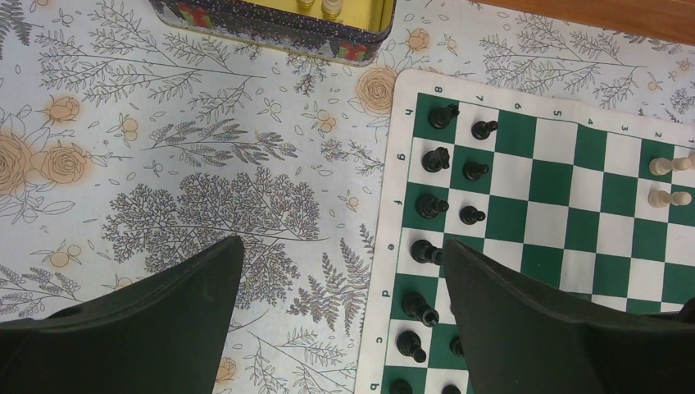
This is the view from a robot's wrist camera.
Can you tell which is nearer the fingertips, the board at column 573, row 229 or the cream-white pawn at column 660, row 164? The board.
